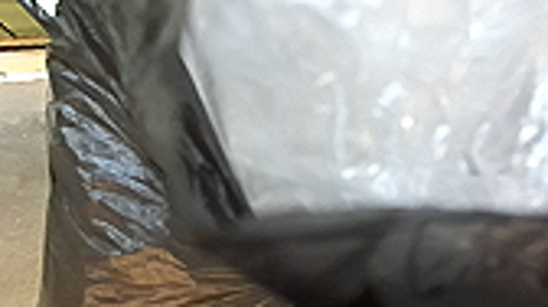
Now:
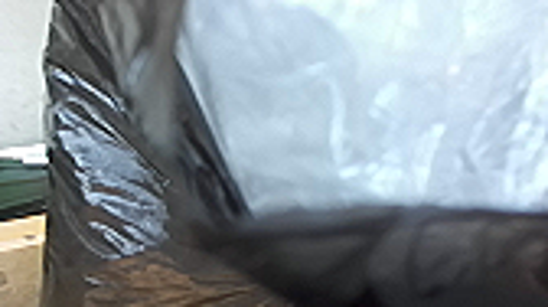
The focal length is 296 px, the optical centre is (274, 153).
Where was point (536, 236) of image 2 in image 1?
[540, 240]
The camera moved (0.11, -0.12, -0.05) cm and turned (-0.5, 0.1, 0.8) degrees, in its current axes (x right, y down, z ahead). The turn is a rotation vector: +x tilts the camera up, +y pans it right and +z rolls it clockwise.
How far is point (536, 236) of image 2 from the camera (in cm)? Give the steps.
In image 1: (540, 240)
Lens distortion: small
Corrected for the turn = (540, 240) rotated by (0.5, -0.1, -0.8) degrees = (540, 233)
Parallax in x = 540 - 536 = 4 px, too small to triangulate
Estimated depth ≈ 14.2 cm
